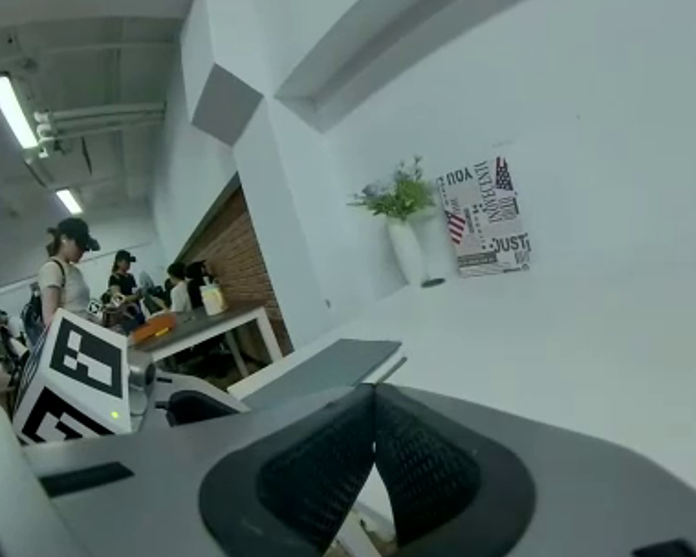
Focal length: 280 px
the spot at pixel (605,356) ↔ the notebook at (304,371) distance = 38 cm
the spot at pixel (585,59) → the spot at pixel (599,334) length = 53 cm
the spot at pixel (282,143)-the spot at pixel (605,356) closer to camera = The spot at pixel (605,356)
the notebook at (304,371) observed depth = 41 cm
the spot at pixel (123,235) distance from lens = 410 cm
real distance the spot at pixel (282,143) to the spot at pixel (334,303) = 57 cm
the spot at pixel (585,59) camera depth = 32 cm
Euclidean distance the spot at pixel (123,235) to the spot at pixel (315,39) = 515 cm
